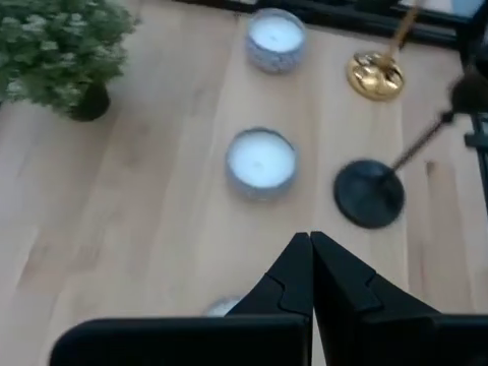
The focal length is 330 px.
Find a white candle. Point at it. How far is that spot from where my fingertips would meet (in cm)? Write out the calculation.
Where the fingertips would meet: at (305, 243), depth ≈ 11.0 cm
White candle: at (276, 34), depth ≈ 33.7 cm
Forward = object depth - fingertip depth = 33.7 - 11.0 = 22.7 cm
Right of the fingertips ≈ -0.9 cm
Down from the fingertips ≈ -17.6 cm
Straight-line distance = √(forward² + right² + down²) = √(22.7² + (-0.9)² + (-17.6)²) = 28.7 cm
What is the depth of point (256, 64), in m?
0.34
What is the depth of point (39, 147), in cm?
44.2
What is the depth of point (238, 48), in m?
0.36
